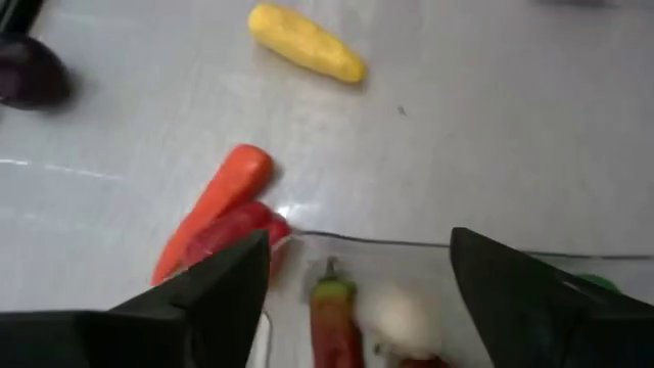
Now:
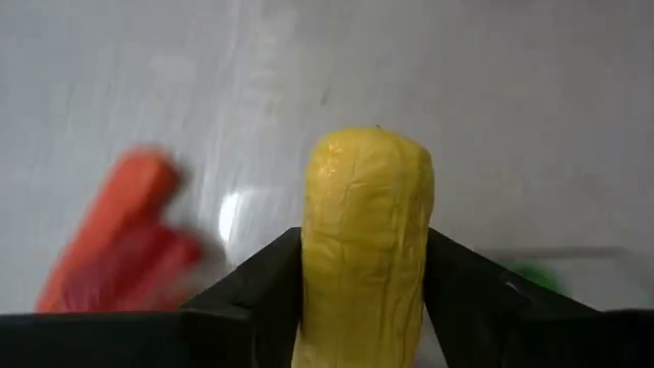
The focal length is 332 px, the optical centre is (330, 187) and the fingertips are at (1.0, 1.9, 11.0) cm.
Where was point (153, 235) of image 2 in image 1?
[255, 213]
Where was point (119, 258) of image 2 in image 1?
[226, 227]
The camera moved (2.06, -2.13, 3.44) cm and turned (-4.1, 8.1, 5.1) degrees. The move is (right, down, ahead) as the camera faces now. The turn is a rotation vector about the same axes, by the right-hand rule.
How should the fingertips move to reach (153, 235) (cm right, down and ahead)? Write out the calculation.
Match in image 1: (255, 213)
Lens distortion: small
With the camera's turn undone = (255, 213) rotated by (4.1, -8.1, -5.1) degrees = (206, 199)
Parallax in x = 206 - 153 = 53 px
Pixels from centre = 206 - 330 = -124 px
Depth = (focal length * move right - pixels from centre * move ahead) / parallax = (332 * 2.06 - (-124) * 3.44) / 53 = (683.92 - (-426.56)) / 53 = 1110.48 / 53 = 21.0 cm
Right of the camera = (x - centre x) * depth / focal length = (153 - 330) * 21.0 / 332 = -11.2 cm
Down from the camera = (y - centre y) * depth / focal length = (235 - 187) * 21.0 / 332 = 3.0 cm
From the fingertips = (right, down, depth) - fingertips = (-11.2, 3.0, 21.0) - (1.0, 1.9, 11.0) = (-12.2, 1.1, 10.0) cm
Between the fingers? no
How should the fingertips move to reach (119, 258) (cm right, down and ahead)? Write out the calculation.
Match in image 1: (226, 227)
Lens distortion: small
With the camera's turn undone = (226, 227) rotated by (4.1, -8.1, -5.1) degrees = (176, 216)
Parallax in x = 176 - 119 = 57 px
Pixels from centre = 176 - 330 = -154 px
Depth = (focal length * move right - pixels from centre * move ahead) / parallax = (332 * 2.06 - (-154) * 3.44) / 57 = (683.92 - (-529.76)) / 57 = 1213.68 / 57 = 21.3 cm
Right of the camera: about -13.8 cm
Down from the camera: about 4.6 cm
From the fingertips = (right, down, depth) - fingertips = (-13.8, 4.6, 21.3) - (1.0, 1.9, 11.0) = (-14.8, 2.7, 10.3) cm
Between the fingers? no
